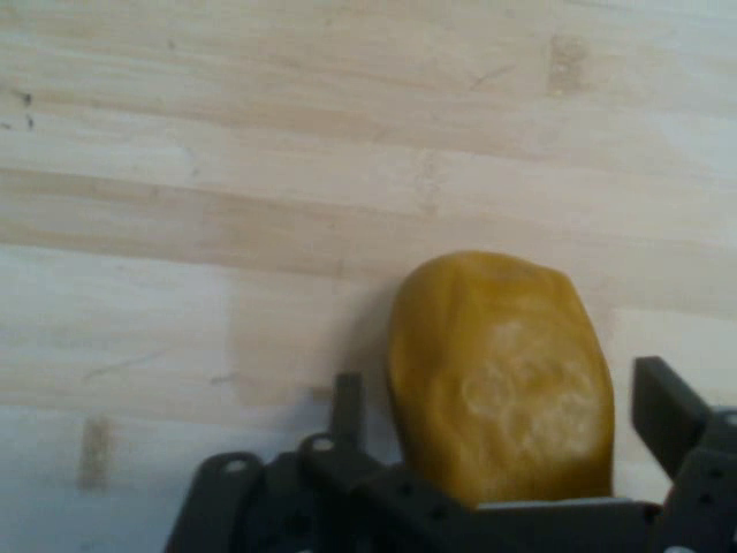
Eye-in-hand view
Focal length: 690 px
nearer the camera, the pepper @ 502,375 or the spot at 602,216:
pepper @ 502,375
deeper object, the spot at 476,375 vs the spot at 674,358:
spot at 674,358
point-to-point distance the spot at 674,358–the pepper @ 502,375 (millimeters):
91
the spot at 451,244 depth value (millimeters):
230
